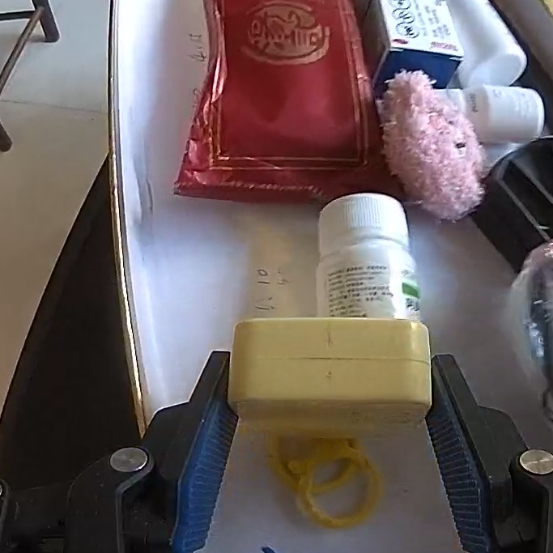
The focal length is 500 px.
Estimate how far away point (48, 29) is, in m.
1.122
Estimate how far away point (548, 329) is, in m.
0.122
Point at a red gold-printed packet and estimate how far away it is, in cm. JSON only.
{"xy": [275, 77], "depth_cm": 18.2}
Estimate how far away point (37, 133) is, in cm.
103.7
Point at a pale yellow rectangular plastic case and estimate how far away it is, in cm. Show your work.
Pixel: (331, 372)
Edge pixels: (229, 377), (430, 377)
Span in pixels = 430 - 229 = 201 px
Physical span: about 4.2 cm
Depth = focal length * physical span / span in pixels = 500 * 4.2 / 201 = 10.4 cm
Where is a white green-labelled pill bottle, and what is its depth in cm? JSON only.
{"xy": [364, 259], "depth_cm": 15.1}
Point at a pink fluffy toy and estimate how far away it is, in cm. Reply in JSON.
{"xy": [429, 146], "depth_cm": 16.8}
